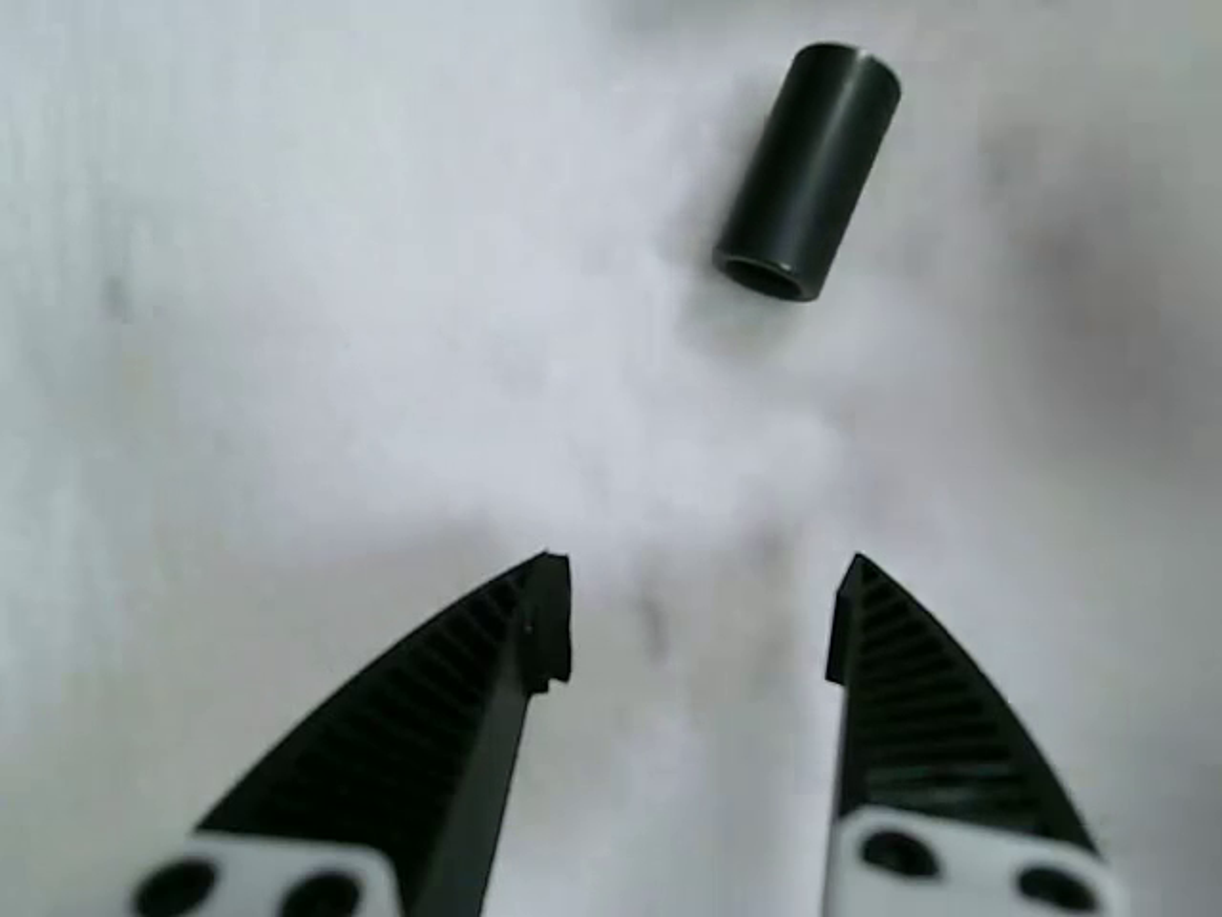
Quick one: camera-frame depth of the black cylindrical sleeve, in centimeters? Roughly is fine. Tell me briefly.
It's roughly 13 centimeters from the lens.

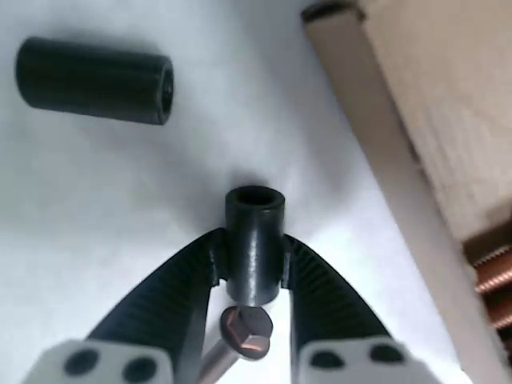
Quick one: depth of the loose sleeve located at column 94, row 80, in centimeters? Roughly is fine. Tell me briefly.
It's roughly 8 centimeters from the lens.

